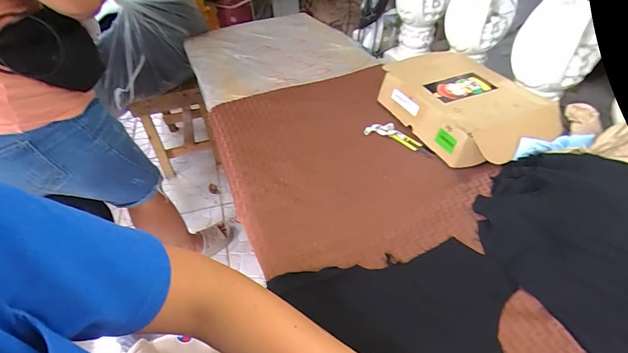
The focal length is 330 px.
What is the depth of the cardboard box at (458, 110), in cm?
68.5
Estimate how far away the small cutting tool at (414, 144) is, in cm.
66.3
